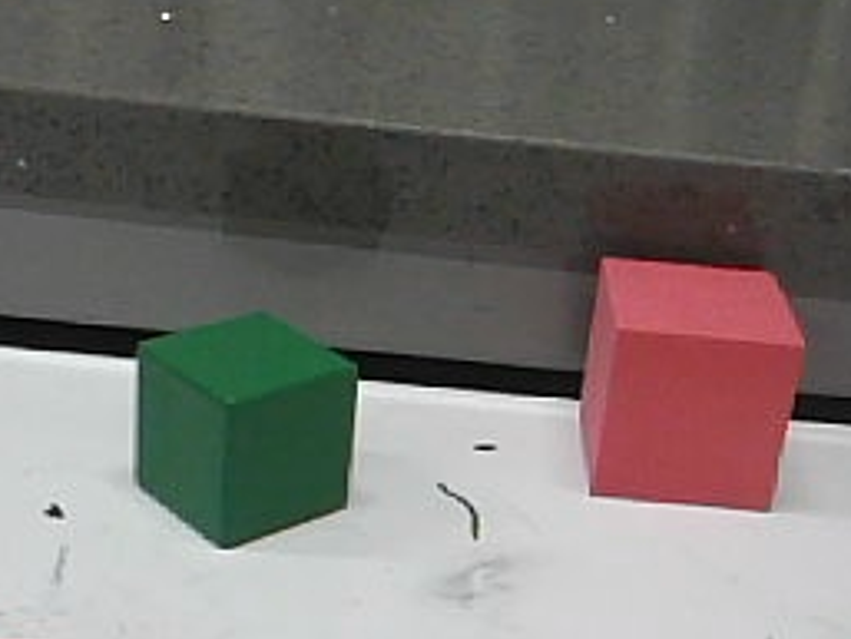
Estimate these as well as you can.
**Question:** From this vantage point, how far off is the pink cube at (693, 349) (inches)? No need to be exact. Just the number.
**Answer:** 20

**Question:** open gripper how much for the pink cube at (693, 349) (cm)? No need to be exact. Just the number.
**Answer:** 7

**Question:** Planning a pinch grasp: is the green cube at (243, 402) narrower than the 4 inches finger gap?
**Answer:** yes

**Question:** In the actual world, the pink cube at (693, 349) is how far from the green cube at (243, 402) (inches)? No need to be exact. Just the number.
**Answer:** 6

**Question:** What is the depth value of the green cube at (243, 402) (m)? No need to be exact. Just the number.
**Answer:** 0.46

